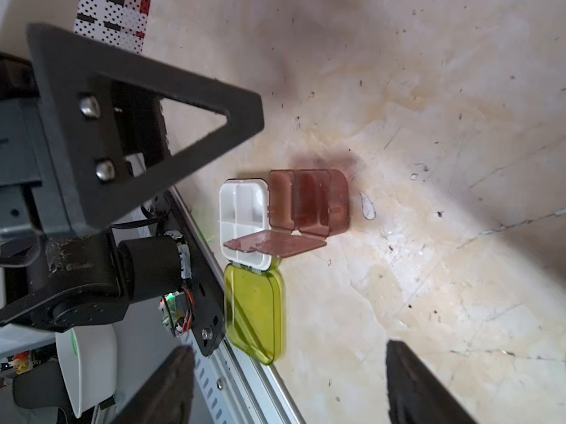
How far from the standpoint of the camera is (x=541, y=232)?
12.6 centimetres

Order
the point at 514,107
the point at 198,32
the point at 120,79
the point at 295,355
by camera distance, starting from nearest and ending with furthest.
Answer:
1. the point at 120,79
2. the point at 514,107
3. the point at 295,355
4. the point at 198,32

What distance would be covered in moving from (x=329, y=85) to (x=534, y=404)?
18.6 centimetres

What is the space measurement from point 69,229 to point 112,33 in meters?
0.454

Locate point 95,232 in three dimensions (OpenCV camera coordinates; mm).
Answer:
(-70, 7, 113)

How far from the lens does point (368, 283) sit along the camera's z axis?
187 mm

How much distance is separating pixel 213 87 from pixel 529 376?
17.7 centimetres

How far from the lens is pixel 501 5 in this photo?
129mm

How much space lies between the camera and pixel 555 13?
0.383ft

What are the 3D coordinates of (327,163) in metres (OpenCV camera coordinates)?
(0.031, -0.031, 0.205)

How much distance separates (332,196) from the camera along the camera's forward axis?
0.597 feet

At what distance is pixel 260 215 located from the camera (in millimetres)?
236

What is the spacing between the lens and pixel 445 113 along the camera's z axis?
0.149m

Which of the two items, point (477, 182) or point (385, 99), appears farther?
point (385, 99)

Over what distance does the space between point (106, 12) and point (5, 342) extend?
16.05 inches

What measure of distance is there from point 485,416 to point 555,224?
0.091 metres

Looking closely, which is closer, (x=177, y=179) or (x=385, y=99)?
(x=177, y=179)

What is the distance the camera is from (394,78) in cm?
16.6

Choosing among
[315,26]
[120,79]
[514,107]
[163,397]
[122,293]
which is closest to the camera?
[163,397]

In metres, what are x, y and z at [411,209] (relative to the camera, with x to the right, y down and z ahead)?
(0.070, -0.002, 0.165)

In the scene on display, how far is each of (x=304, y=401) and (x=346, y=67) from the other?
0.226 metres

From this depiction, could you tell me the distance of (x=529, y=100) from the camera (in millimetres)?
125

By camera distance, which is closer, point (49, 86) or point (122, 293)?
point (49, 86)
